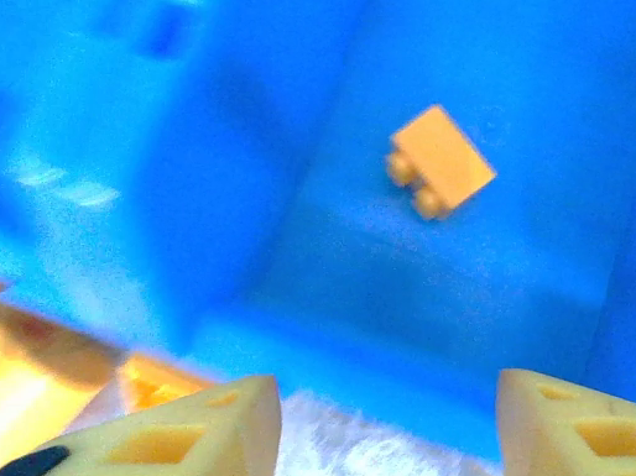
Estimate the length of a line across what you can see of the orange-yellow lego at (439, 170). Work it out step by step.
Actual size: about 3.1 cm
Edges: (404, 127), (463, 200)
Size in pixels = sqrt((463 - 404)^2 + (200 - 127)^2) = 94 px
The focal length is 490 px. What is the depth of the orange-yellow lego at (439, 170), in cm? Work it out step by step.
Depth = focal length * actual size / size in pixels = 490 * 3.1 / 94 = 16.2 cm
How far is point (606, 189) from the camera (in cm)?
19.0
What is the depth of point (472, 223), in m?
0.187
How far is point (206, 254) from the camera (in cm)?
12.0
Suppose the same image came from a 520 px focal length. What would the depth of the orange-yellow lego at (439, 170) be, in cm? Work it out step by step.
Depth = focal length * actual size / size in pixels = 520 * 3.1 / 94 = 17.1 cm
